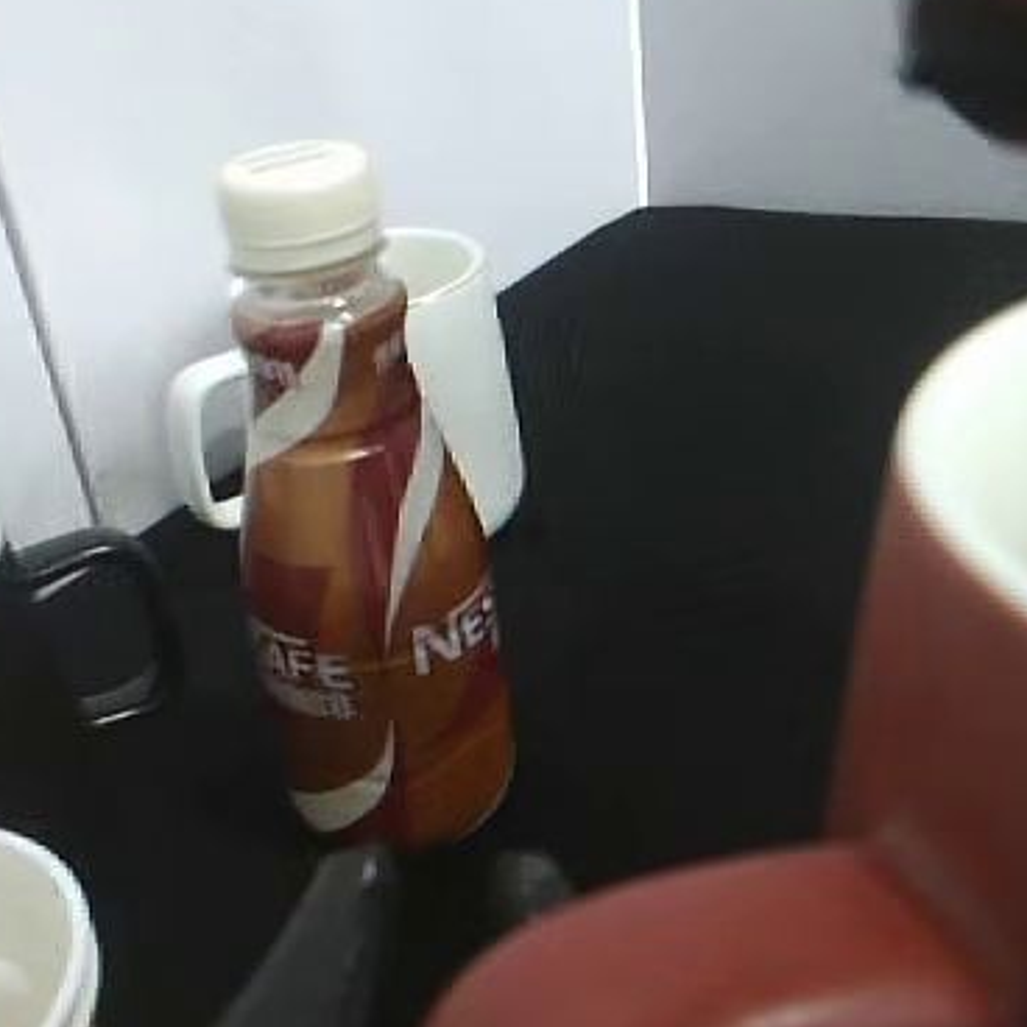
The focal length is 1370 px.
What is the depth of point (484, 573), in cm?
31.5
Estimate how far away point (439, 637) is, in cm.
30.3
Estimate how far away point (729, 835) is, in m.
0.321
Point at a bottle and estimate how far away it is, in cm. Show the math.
Pixel: (366, 581)
Edge pixels: (290, 143), (414, 847)
Size in the image = √((414 − 290)² + (847 − 143)²) = 715 px
Actual size ≈ 16.0 cm
Distance from the camera = focal length × actual size / size in the image = 1370 × 16.0 / 715 = 30.7 cm
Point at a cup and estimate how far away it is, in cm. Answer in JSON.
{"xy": [442, 266], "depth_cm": 46.0}
